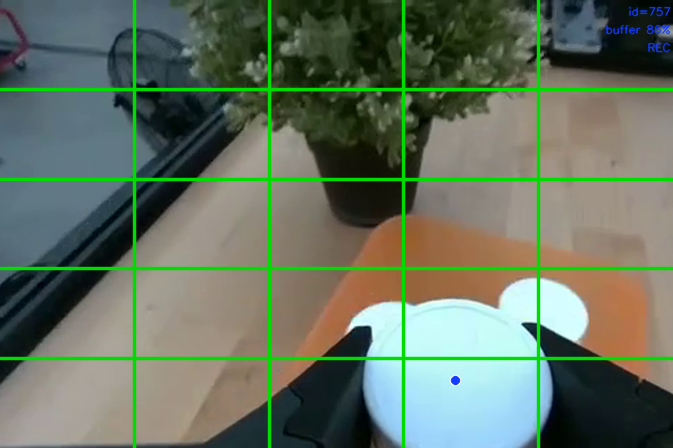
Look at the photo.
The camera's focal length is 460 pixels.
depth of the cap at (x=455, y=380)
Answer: 3.4 inches
